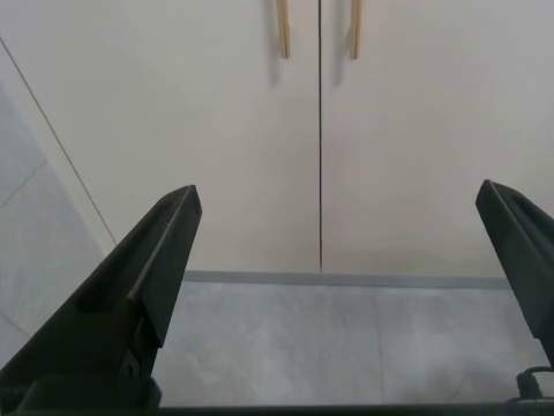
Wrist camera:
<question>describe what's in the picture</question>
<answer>A pair of pale cabinet doors with slim handles stands above a grey tiled surface, with the black gripper's fingers at either side.</answer>
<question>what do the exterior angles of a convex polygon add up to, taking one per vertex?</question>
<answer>They add up to 360 degrees.</answer>
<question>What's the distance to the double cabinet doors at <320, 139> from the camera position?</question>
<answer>Estimated at 537 mm.</answer>
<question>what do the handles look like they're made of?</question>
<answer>They look like they're made of light-colored wood.</answer>
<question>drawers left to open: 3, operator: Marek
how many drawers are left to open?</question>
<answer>3 drawers</answer>
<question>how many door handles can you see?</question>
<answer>There are two door handles in view.</answer>
